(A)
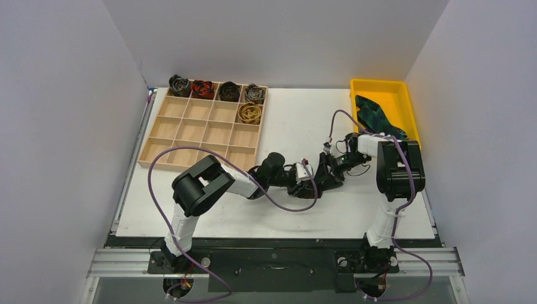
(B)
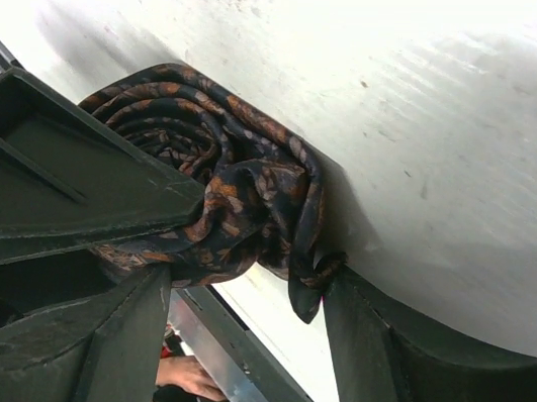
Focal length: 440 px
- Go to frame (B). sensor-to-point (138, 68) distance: 19.2 cm
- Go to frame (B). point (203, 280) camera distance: 15.0 cm
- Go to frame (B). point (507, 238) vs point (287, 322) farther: Point (287, 322)
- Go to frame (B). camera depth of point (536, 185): 7.4 cm
